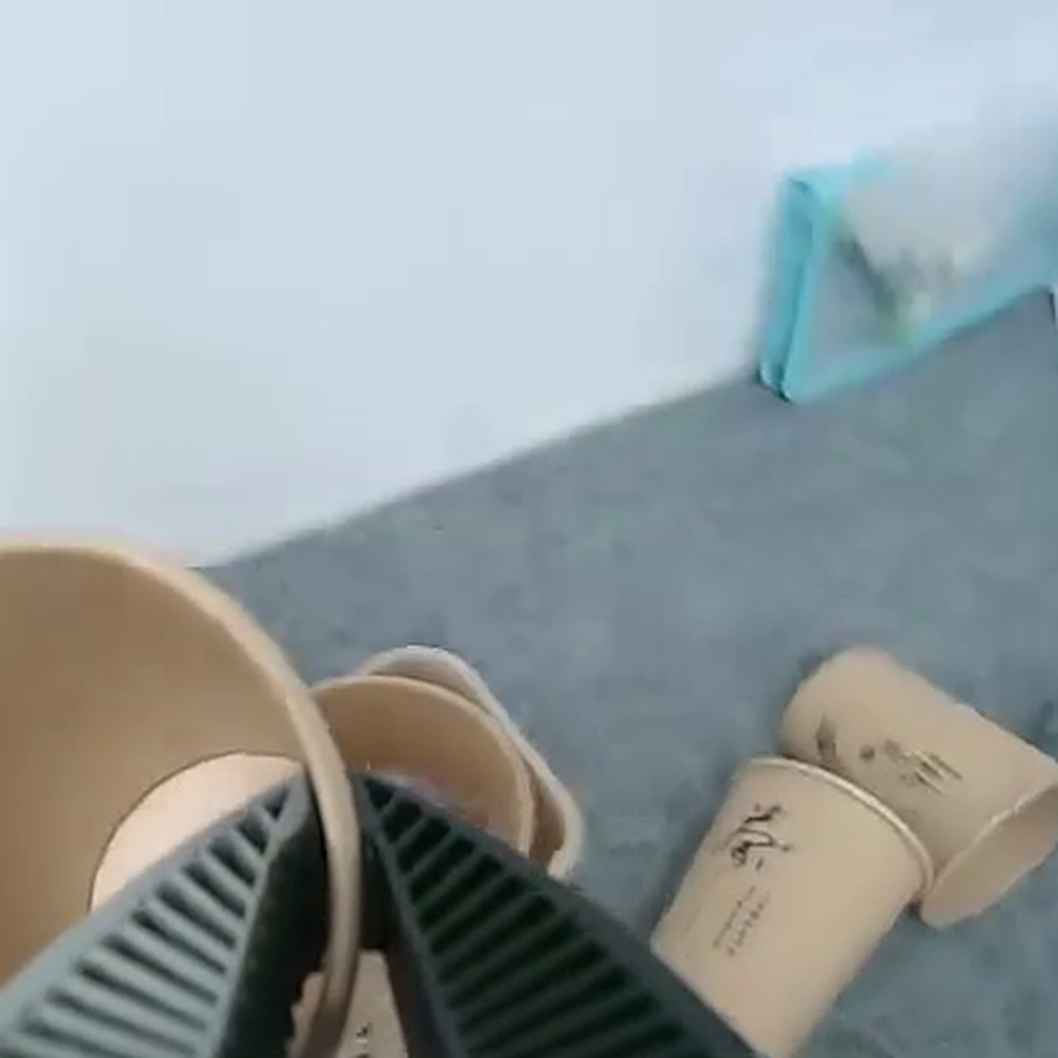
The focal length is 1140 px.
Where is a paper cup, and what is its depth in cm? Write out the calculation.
Position in the image: (985, 798)
Edges: (840, 657), (1027, 873)
Size in pixels = √((1027 - 840)² + (873 - 657)²) = 286 px
Physical size ≈ 10.2 cm
Depth = focal length × physical size / size in pixels = 1140 × 10.2 / 286 = 40.7 cm
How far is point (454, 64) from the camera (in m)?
0.45
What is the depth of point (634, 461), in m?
0.57
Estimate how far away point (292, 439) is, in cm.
53.5
